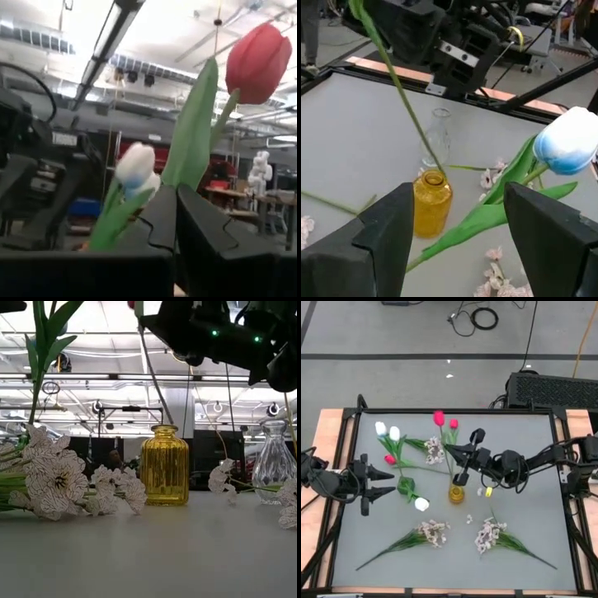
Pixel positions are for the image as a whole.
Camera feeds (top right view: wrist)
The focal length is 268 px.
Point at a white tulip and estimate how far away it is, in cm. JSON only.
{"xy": [572, 141], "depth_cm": 15.9}
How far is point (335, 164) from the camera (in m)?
0.483
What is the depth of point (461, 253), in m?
0.383
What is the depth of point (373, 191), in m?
0.448
